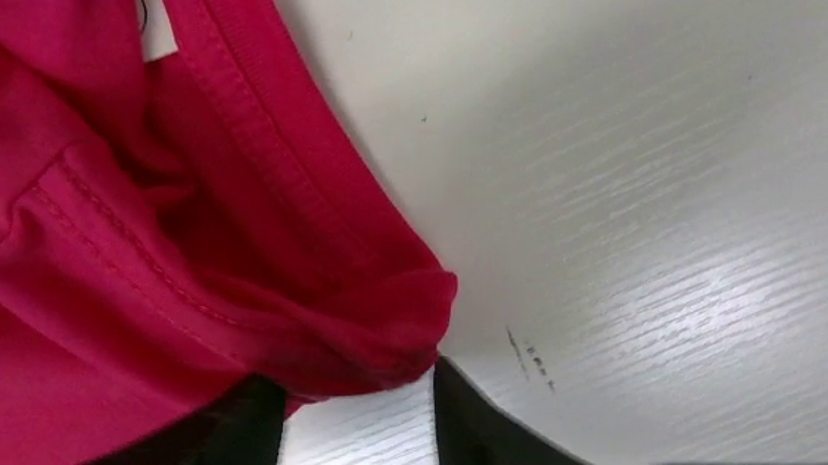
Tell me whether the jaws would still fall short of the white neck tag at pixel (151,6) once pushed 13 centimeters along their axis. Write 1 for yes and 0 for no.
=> 0
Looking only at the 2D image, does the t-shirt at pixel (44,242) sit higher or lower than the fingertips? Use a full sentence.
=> In the 2D image, the t-shirt at pixel (44,242) appears higher than the fingertips.
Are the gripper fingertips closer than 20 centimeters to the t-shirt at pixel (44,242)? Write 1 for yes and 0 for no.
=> 1
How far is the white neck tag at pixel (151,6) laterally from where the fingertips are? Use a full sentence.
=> In the left-right direction, the white neck tag at pixel (151,6) is displaced from the claw by 4.7 centimeters to the left.
